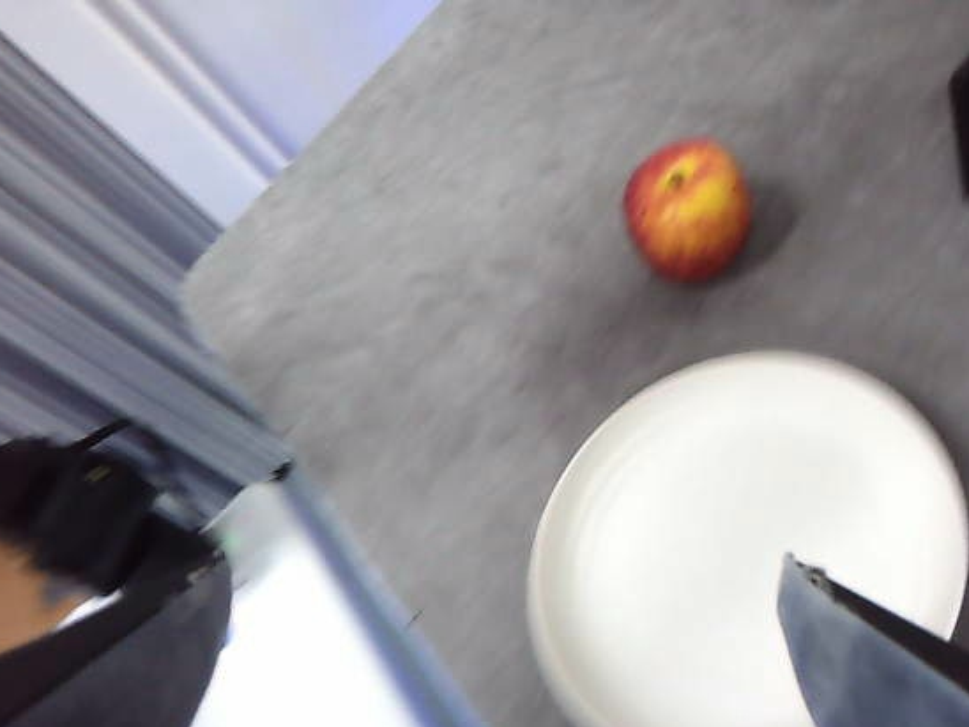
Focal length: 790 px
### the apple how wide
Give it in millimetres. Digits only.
67

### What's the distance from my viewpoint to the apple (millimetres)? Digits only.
439

